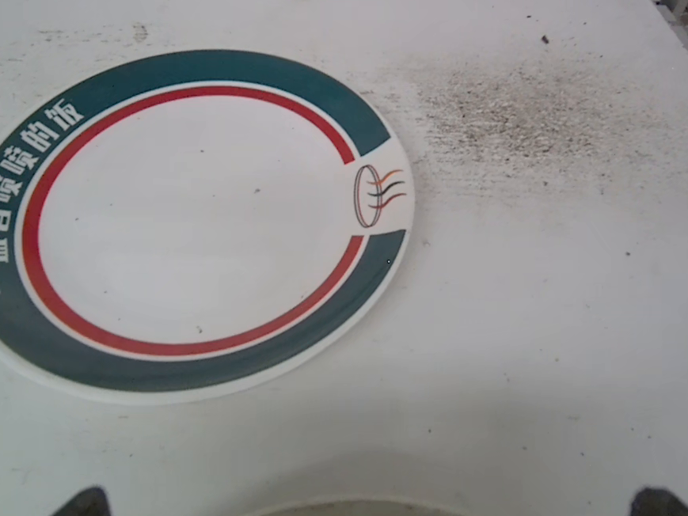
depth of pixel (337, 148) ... 9.9 inches
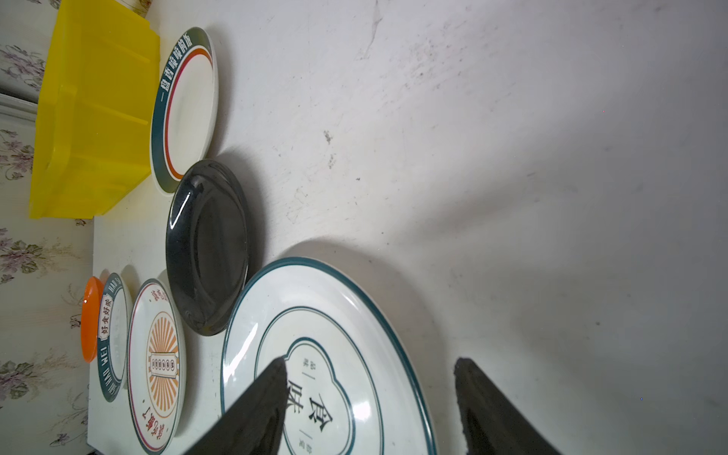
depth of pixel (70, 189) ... 15.5 inches
